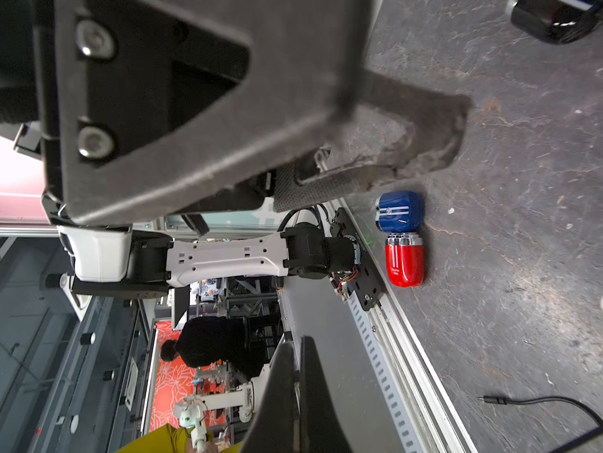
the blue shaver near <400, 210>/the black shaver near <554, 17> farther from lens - The blue shaver.
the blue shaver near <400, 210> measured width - 67mm.
